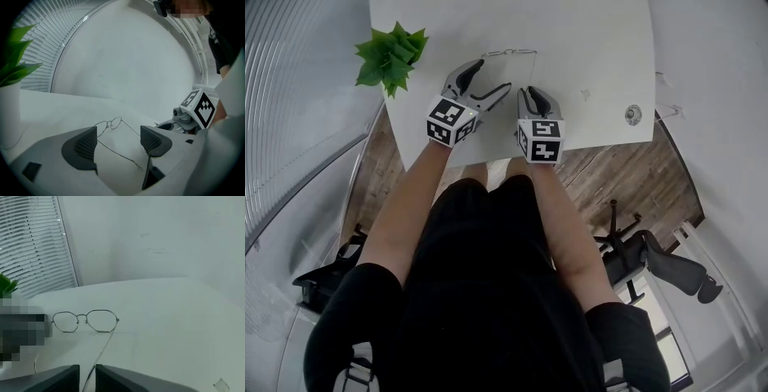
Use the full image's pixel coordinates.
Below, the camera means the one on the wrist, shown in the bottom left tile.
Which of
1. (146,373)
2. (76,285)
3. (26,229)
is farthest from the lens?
(76,285)

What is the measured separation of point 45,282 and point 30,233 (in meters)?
0.302

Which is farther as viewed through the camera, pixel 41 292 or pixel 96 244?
pixel 96 244

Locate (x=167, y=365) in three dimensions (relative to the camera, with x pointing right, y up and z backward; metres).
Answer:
(0.075, -0.102, -0.136)

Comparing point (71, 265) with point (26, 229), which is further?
point (71, 265)

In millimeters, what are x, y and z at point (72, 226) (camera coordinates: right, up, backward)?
(-274, 436, -553)

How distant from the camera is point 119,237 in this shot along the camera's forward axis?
0.633 m

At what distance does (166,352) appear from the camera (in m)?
0.159

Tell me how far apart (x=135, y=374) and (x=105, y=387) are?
3.1 centimetres

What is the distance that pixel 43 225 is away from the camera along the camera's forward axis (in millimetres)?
438

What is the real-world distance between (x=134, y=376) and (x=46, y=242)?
2.309 ft

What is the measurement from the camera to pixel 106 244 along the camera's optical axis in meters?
0.638

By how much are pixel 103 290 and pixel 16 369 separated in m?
0.375

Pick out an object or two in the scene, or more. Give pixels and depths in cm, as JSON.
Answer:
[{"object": "lenses", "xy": [85, 320], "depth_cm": 23.7}]

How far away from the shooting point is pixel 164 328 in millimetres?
213

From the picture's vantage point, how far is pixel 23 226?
1.154ft

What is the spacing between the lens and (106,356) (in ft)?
0.487

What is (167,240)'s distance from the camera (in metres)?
0.532
